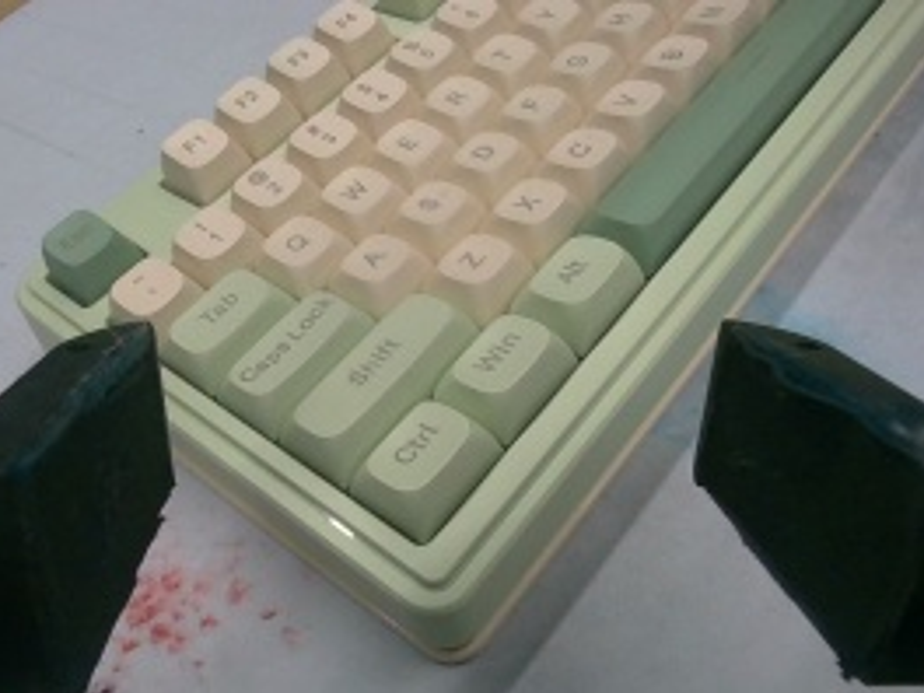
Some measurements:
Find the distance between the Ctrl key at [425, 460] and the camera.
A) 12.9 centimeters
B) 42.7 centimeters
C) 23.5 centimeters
A)
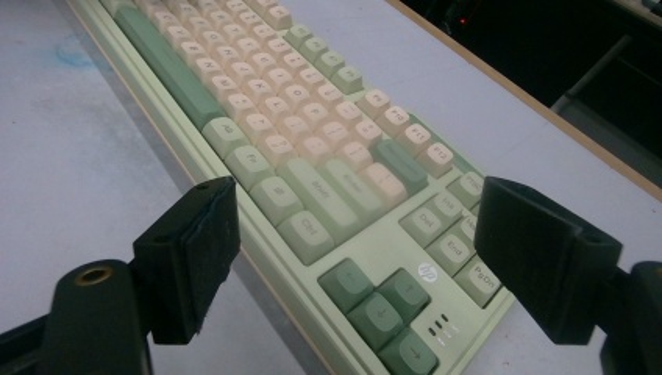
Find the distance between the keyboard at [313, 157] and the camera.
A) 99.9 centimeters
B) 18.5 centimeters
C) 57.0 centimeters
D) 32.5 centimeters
B)
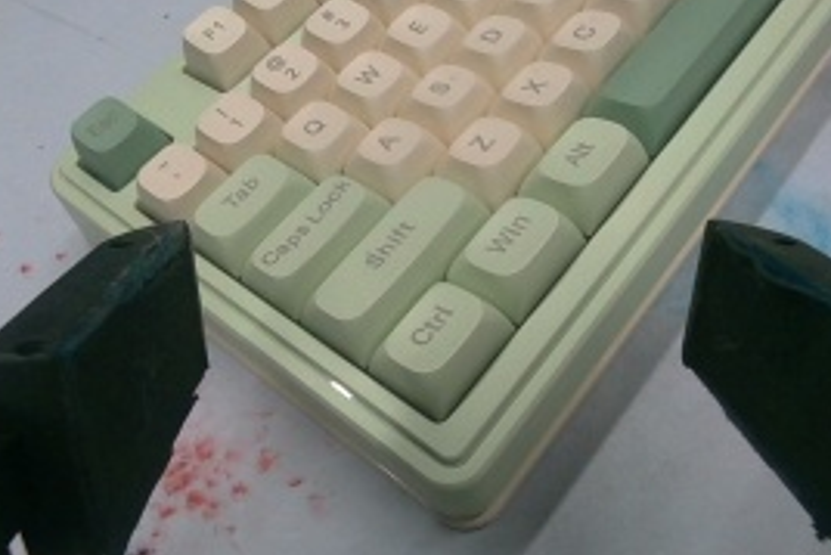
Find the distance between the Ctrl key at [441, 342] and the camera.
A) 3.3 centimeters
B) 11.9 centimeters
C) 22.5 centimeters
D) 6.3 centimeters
B)
